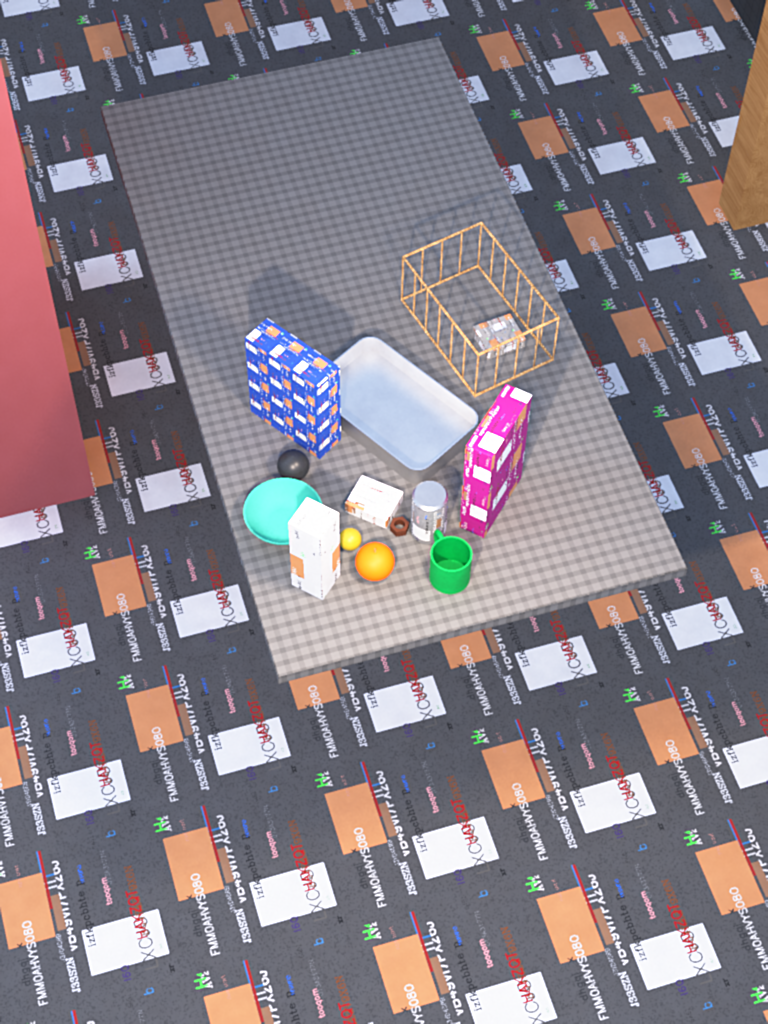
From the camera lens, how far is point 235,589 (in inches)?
173.45

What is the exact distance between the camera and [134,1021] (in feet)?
12.546

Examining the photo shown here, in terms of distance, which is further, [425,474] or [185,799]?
[185,799]

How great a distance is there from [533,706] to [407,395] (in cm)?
96.5

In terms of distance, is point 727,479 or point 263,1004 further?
point 727,479

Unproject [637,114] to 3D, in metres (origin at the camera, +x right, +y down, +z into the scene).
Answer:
(0.735, -1.152, 5.303)

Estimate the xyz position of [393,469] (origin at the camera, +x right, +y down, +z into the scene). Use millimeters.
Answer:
(18, -82, 3528)

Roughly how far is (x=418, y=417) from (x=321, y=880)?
1090mm

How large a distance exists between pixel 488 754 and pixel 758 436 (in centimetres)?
115.0

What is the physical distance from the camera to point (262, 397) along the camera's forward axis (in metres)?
3.529

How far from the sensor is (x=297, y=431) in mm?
3526

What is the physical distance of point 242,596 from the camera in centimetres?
439.5

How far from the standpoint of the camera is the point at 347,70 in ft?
13.566

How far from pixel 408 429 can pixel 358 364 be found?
0.188 metres

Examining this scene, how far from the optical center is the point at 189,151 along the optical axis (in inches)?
157.13

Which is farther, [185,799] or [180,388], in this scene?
[180,388]

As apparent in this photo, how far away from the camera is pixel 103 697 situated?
13.915 feet
